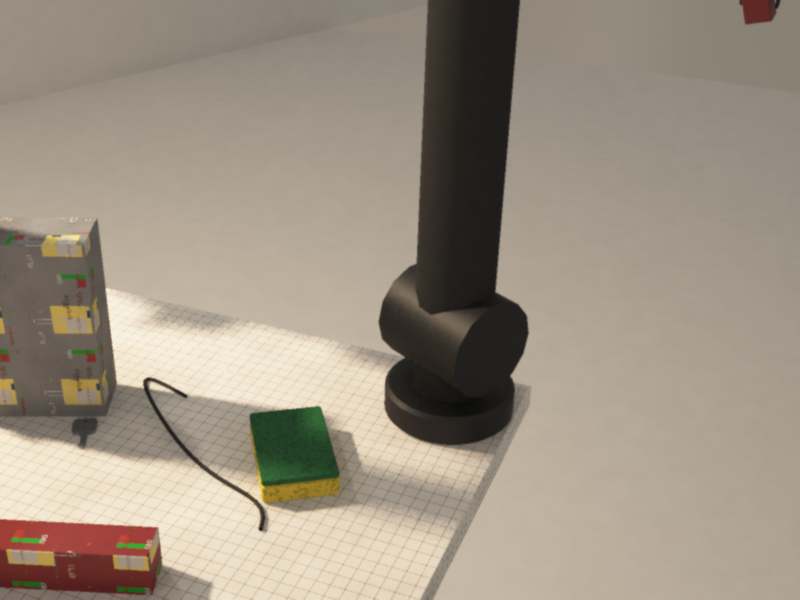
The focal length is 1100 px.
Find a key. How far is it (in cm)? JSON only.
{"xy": [84, 429], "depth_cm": 113.0}
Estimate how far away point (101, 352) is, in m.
1.132
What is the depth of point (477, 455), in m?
1.116
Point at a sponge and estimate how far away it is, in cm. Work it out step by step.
Location: (293, 454)
Edge pixels: (255, 458), (332, 448)
Apparent size = √((332 - 255)² + (458 - 448)²) = 78 px
True size ≈ 7.5 cm
Depth = focal length × true size / apparent size = 1100 × 7.5 / 78 = 105.8 cm
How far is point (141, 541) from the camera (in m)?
0.930
